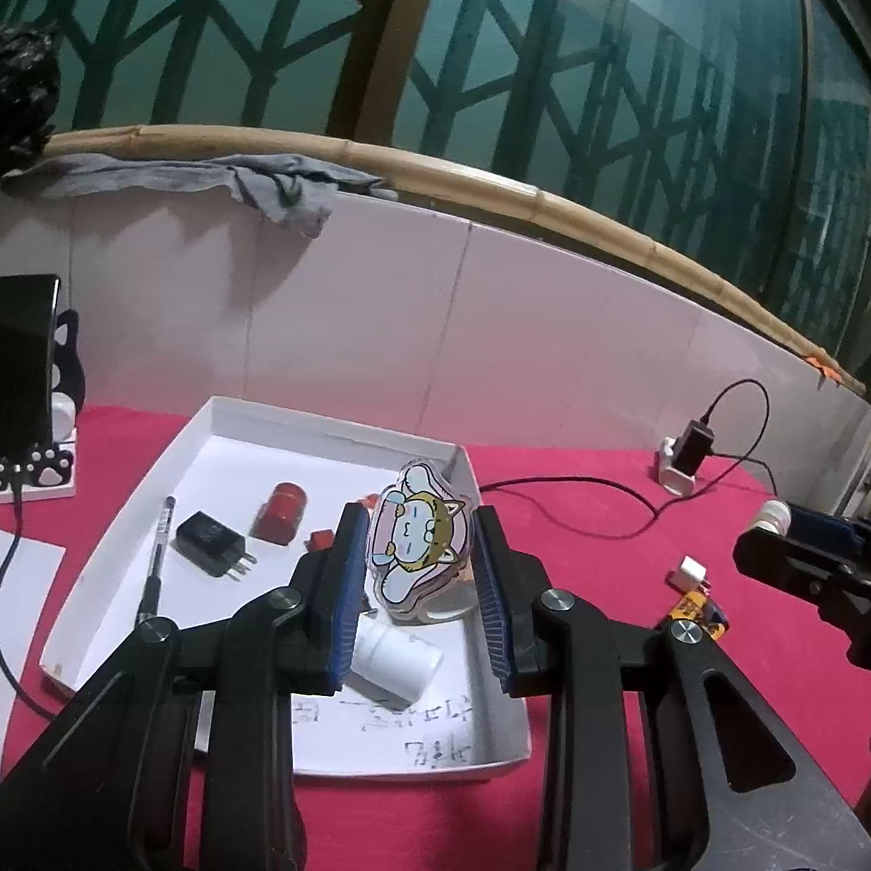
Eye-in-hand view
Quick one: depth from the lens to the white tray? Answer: Approximately 35.9cm
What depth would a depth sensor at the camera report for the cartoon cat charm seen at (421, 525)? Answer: Approximately 11.4cm
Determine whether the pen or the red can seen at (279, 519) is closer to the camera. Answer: The pen
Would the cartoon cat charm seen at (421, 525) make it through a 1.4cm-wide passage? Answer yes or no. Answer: No
